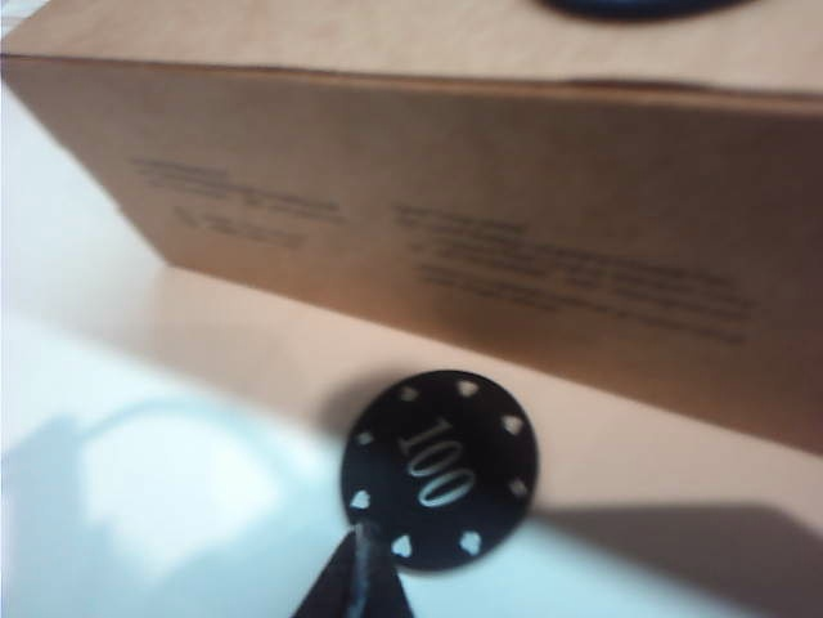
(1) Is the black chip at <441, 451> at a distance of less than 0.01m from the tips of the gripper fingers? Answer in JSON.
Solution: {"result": false}
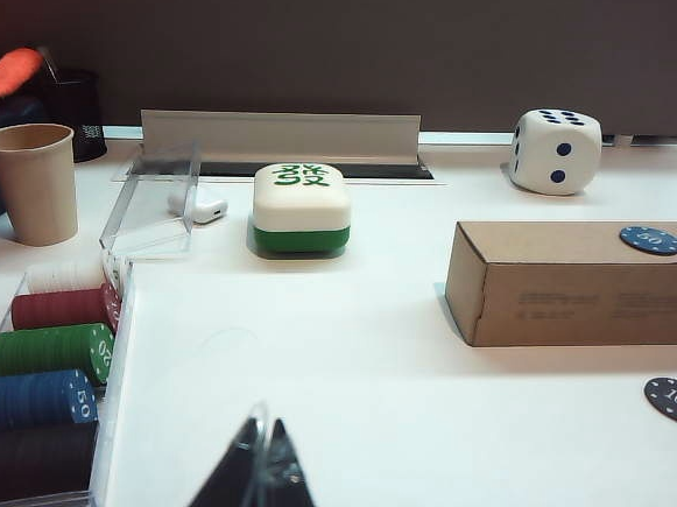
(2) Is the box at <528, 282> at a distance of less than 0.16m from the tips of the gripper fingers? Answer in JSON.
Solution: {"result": false}
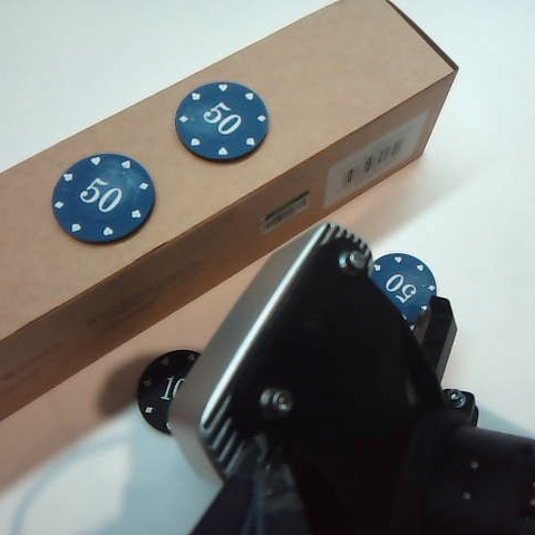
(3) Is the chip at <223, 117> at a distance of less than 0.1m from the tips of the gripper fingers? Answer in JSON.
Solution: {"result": false}
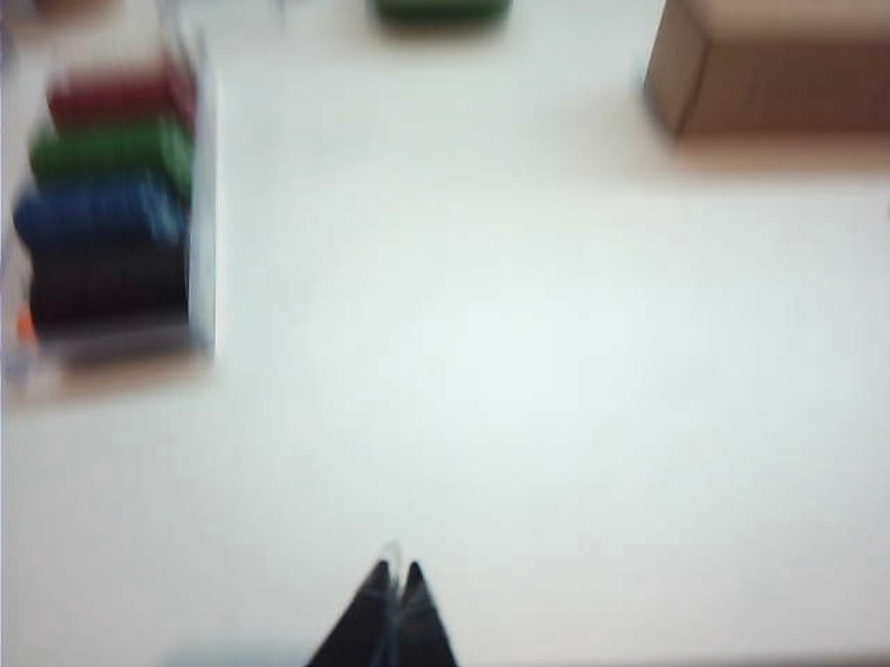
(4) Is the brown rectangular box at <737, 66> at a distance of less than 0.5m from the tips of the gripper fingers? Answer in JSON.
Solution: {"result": true}
